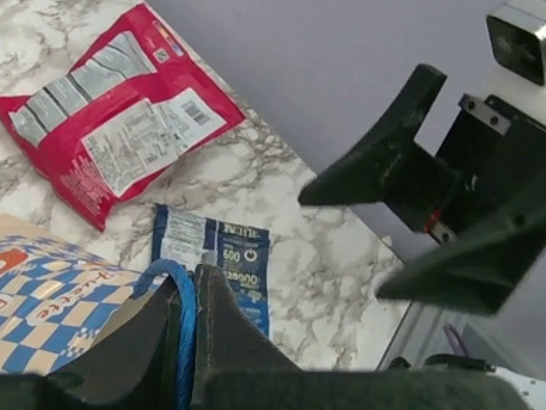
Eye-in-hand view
Given the point at x=337, y=134 and the point at x=527, y=384, the farther one from the lens is the point at x=337, y=134.
Between the point at x=173, y=305 and the point at x=404, y=68, the lens is nearest to the point at x=173, y=305.
The point at x=209, y=237 has a depth from the camera of 66.1 centimetres.
The estimated depth of the point at x=317, y=45 from the camera is 79.9 centimetres.
From where the picture was taken, the point at x=222, y=121 is about 66.6 centimetres away.
